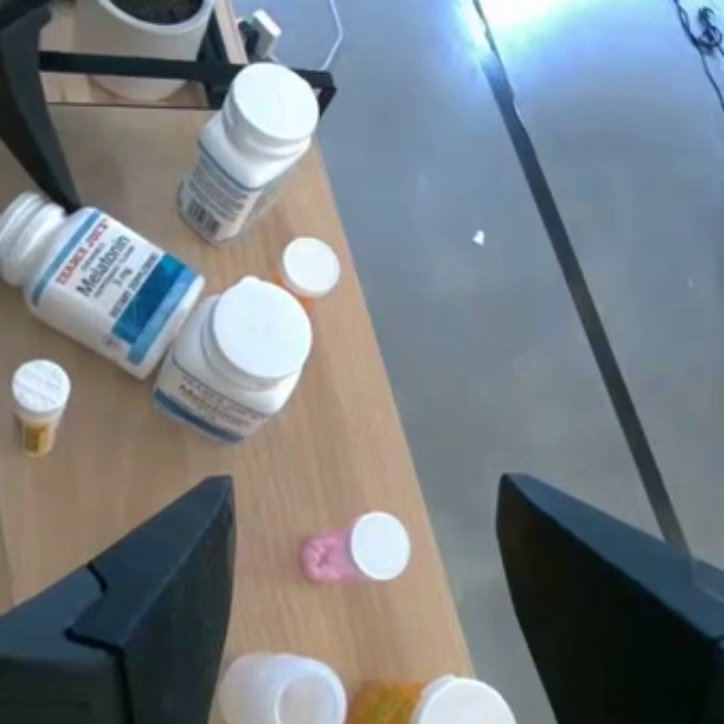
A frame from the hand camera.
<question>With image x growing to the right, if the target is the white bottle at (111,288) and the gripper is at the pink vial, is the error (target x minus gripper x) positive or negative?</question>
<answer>negative</answer>
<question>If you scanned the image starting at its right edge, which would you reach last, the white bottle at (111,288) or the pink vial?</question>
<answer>the white bottle</answer>
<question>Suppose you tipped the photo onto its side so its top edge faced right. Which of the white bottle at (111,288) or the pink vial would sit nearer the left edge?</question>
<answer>the pink vial</answer>
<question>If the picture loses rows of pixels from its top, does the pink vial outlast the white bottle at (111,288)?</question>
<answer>yes</answer>
